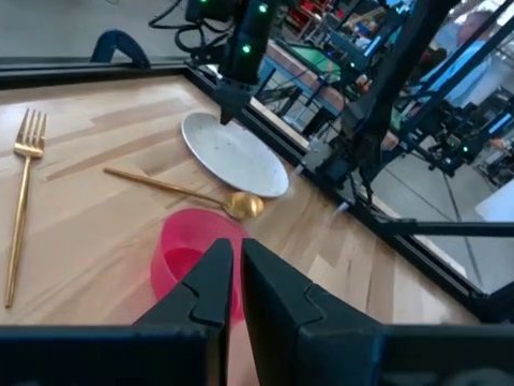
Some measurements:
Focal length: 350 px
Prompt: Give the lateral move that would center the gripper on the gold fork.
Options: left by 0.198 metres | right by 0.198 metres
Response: left by 0.198 metres

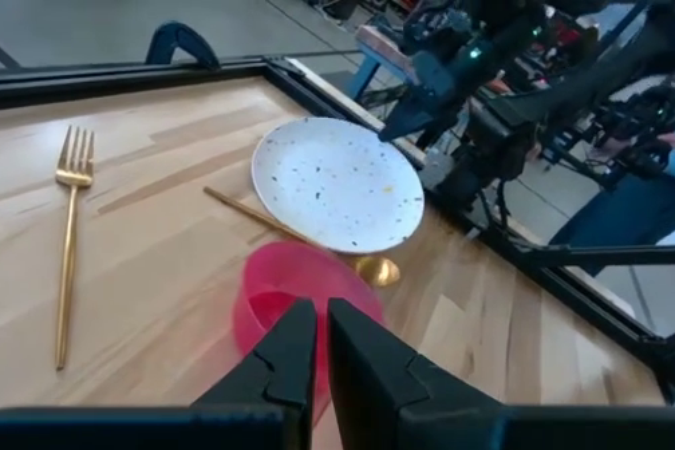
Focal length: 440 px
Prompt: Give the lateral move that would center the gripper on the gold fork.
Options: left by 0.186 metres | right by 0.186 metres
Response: left by 0.186 metres

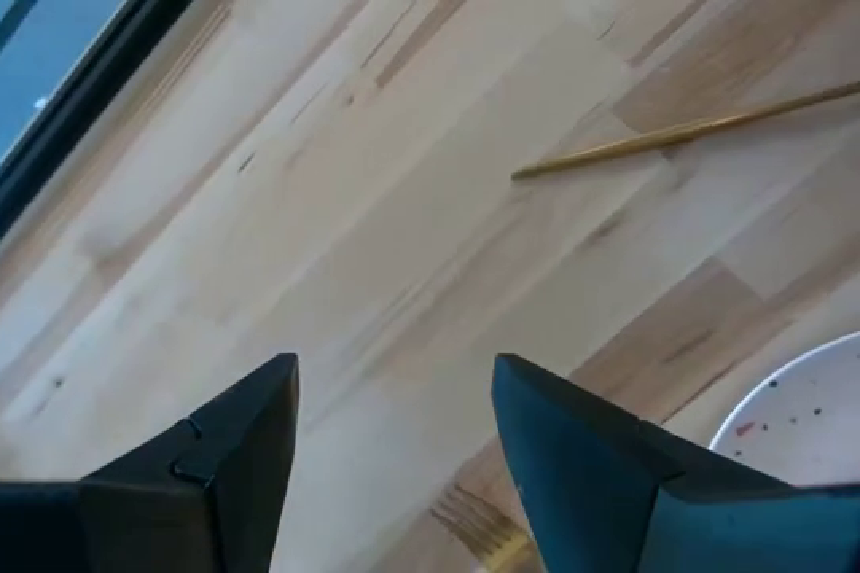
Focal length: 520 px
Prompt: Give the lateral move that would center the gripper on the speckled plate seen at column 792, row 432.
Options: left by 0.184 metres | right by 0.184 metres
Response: right by 0.184 metres

